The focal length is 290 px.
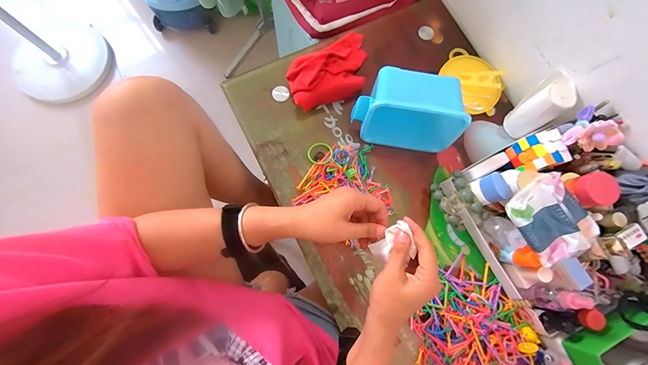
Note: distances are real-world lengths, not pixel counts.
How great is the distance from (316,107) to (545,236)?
1.447 ft

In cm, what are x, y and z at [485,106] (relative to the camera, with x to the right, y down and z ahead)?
(33.0, -15.6, 60.1)

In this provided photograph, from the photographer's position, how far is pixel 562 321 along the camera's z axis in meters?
0.447

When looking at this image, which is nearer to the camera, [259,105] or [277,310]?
[277,310]

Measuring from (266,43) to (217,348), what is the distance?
1.213 m

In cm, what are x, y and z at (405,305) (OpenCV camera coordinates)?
(9.3, 13.9, 33.2)

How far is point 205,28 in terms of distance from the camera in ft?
4.561

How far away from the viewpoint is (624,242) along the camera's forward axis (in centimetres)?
42.1

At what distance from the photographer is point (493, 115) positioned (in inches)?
24.00

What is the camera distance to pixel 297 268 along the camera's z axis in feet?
3.743

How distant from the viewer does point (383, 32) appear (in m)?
0.649

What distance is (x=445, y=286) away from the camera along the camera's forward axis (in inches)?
20.13

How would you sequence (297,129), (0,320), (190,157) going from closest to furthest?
(0,320), (190,157), (297,129)

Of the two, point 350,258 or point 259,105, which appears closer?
point 350,258

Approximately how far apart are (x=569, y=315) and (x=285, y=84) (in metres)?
0.627

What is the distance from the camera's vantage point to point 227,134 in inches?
57.68

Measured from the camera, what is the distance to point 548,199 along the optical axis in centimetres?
40.5

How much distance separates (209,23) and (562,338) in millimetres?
1619

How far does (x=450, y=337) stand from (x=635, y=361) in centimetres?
24.1

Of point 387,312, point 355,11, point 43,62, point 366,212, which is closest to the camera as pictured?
point 387,312

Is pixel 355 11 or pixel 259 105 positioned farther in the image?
pixel 355 11

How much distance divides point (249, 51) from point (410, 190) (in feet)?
3.418

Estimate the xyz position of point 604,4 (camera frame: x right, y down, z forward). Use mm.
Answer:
(406, -257, 425)
